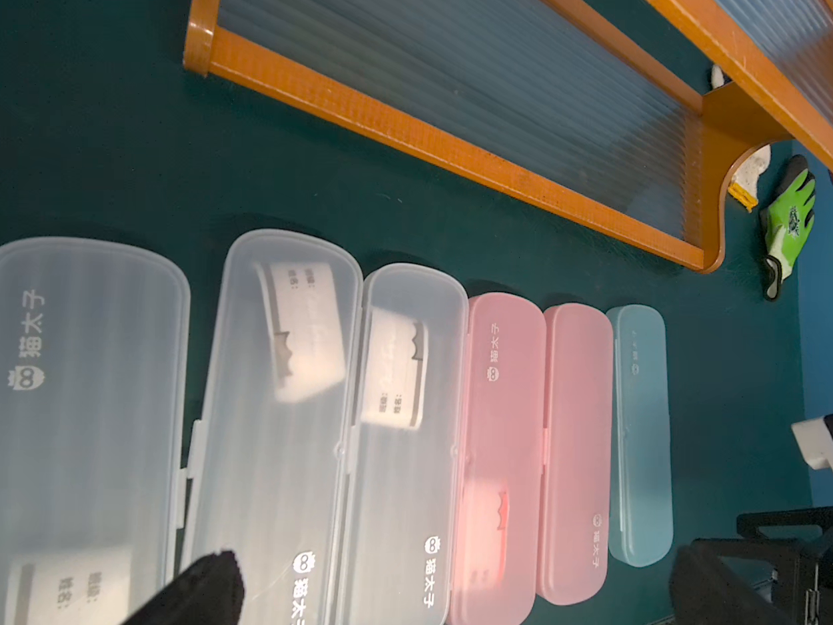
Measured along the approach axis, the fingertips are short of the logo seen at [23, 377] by 8.5 cm.
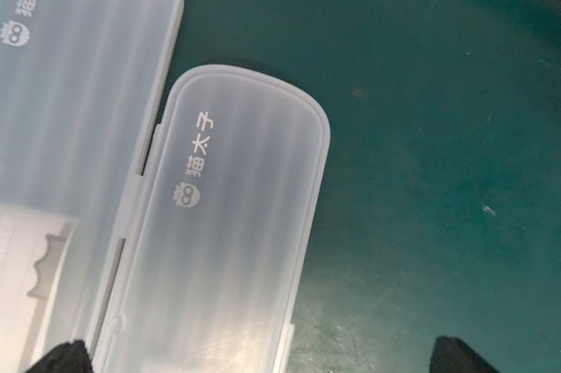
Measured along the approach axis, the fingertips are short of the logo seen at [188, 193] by 6.3 cm.
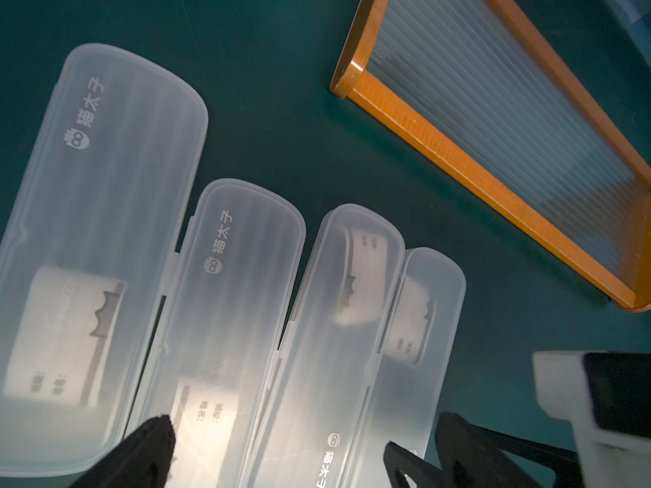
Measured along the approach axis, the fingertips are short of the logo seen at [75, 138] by 9.3 cm.
